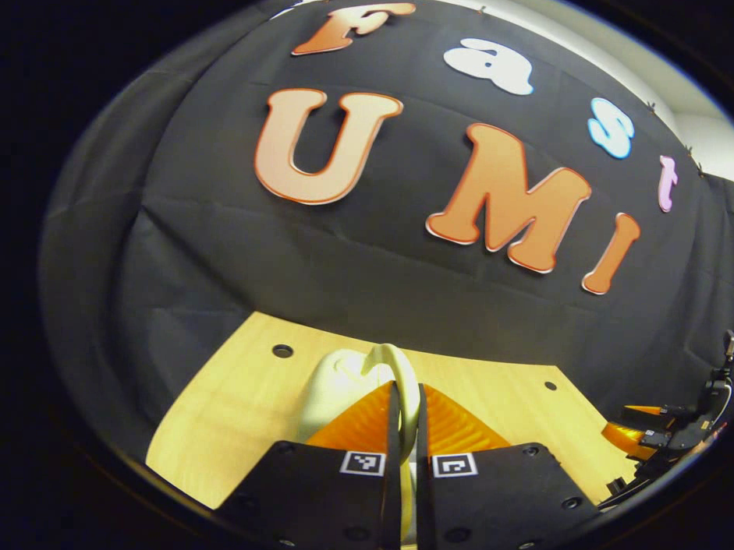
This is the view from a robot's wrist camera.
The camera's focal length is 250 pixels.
Along the camera's viewing axis, point column 551, row 234 is 50 cm out.
Along the camera's viewing axis, point column 441, row 357 is 71 cm out.
Along the camera's viewing axis, point column 365, row 444 is 8 cm out.
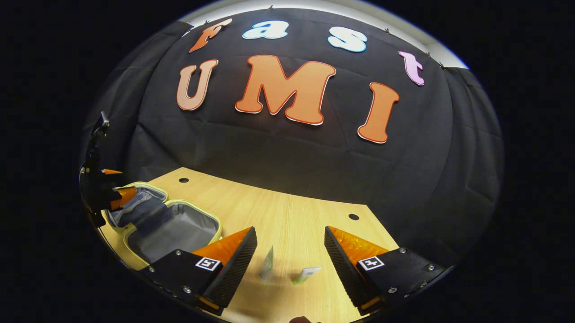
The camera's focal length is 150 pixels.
Along the camera's viewing axis, point column 288, row 232 is 42 cm out.
Along the camera's viewing axis, point column 296, row 106 is 50 cm out.
Along the camera's viewing axis, point column 386, row 173 is 58 cm out.
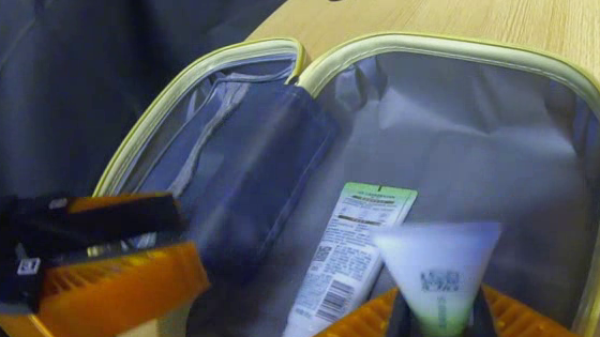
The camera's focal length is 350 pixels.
Along the camera's viewing axis, point column 149, row 76 is 77 cm out.
Along the camera's viewing axis, point column 556, row 71 is 14 cm out.
Along the camera's viewing axis, point column 488, row 35 is 27 cm out.
